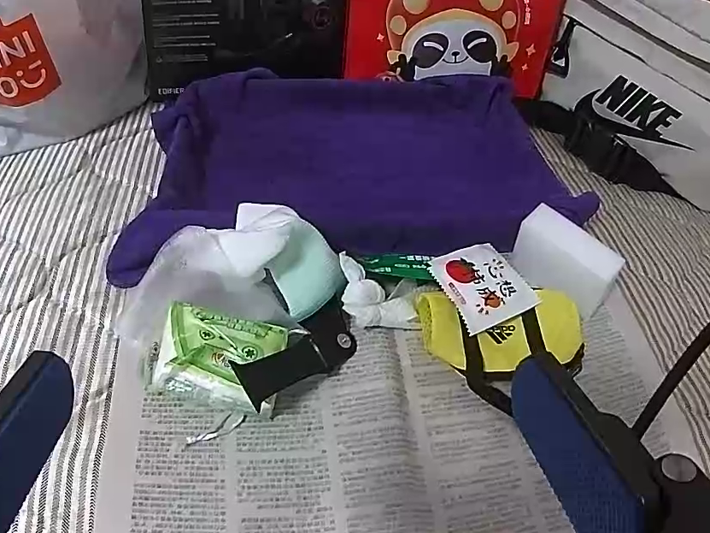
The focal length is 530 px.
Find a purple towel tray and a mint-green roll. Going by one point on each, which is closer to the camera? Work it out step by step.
Purple towel tray: pixel (353, 160), depth: about 48.4 cm
Mint-green roll: pixel (303, 274), depth: about 32.9 cm
Compare the depths: 32.9 < 48.4
Closer: mint-green roll
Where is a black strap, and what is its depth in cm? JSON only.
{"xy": [303, 359], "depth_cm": 30.1}
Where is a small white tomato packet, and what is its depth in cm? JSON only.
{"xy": [481, 282], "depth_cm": 33.5}
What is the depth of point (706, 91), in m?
0.398
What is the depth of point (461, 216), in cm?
38.1
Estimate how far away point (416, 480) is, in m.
0.260
